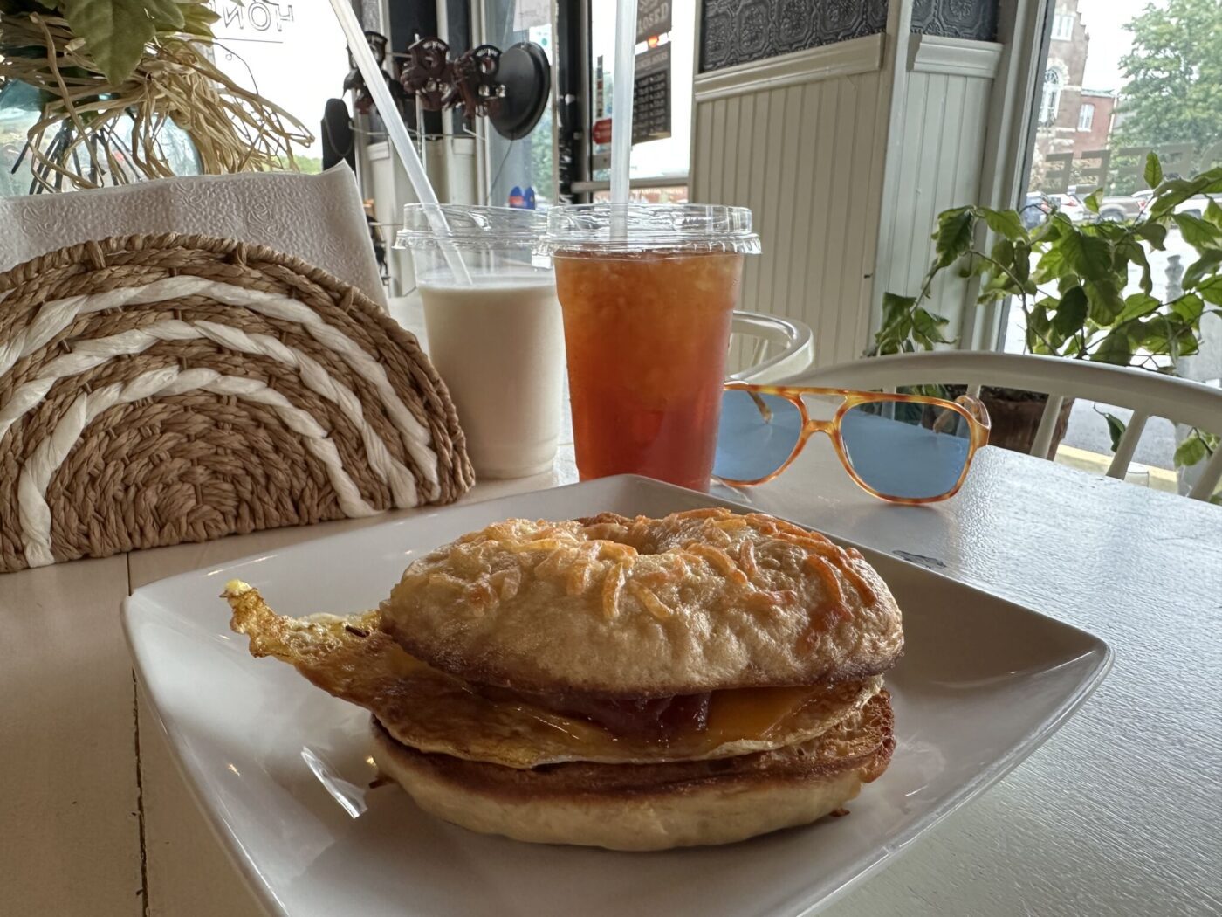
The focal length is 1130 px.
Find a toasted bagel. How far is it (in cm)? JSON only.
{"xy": [645, 608], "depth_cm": 24.4}
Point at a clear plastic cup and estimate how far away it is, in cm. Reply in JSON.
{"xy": [647, 332], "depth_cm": 45.3}
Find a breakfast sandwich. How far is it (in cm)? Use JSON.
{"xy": [616, 675], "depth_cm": 23.5}
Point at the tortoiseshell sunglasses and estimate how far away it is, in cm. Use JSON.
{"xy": [859, 439], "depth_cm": 55.4}
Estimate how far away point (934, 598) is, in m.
0.333
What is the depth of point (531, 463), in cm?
52.8
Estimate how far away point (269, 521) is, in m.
0.456
